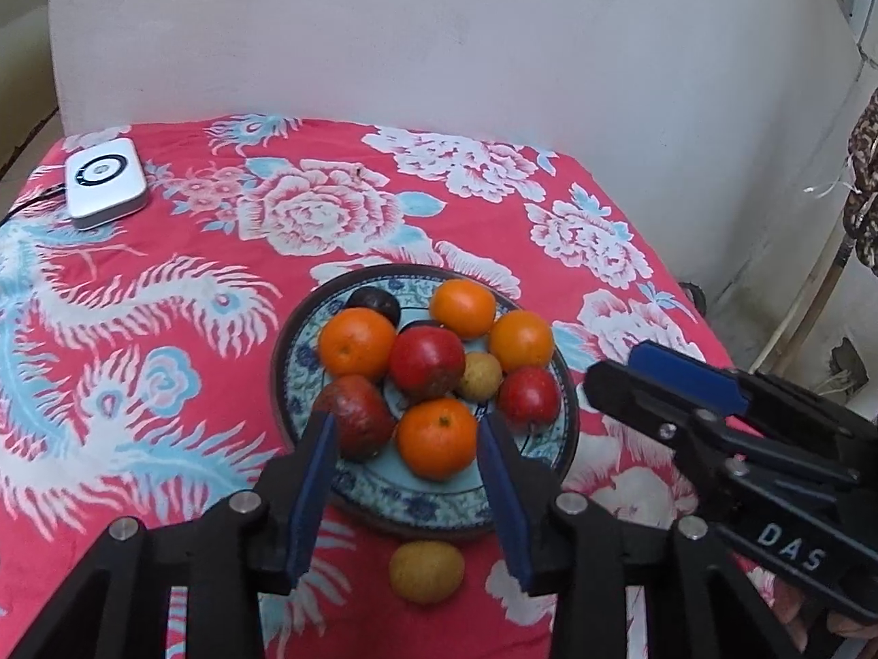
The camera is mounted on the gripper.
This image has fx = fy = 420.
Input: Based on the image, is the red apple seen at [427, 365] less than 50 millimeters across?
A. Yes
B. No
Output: A. Yes
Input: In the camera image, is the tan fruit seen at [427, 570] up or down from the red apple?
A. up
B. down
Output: B. down
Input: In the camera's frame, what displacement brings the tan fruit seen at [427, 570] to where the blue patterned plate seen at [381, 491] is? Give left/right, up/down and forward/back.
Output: Left 17 millimeters, up 17 millimeters, forward 33 millimeters
